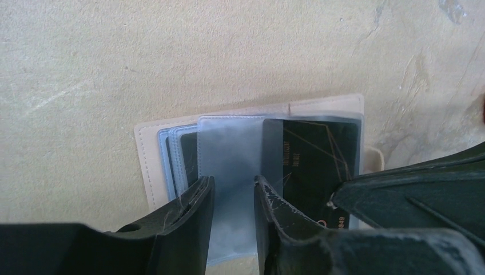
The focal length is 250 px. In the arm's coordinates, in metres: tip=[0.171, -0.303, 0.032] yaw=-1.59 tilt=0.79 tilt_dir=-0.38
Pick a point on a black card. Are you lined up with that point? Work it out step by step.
Black card: at (309, 161)
Going straight down, the gripper lands at: (228, 176)
Error right in the image ≈ 0.045 m
Error up in the image ≈ 0.013 m
Image right, in the arm's axes = (cos(yaw), sin(yaw)) = (cos(-1.59), sin(-1.59)) = (-0.019, -1.000)
Image up, in the arm's axes = (-sin(yaw), cos(yaw)) = (1.000, -0.019)
Move = error right × image right + error up × image up = 0.045 × (-0.019, -1.000) + 0.013 × (1.000, -0.019) = (0.012, -0.045) m
New position = tip + move = (0.171, -0.303) + (0.012, -0.045) = (0.183, -0.348) m
Distance to move = √(0.012² + (-0.045)²) = 0.047 m
Lined up (within 0.02 m)? 0.047 ≥ 0.02, so no
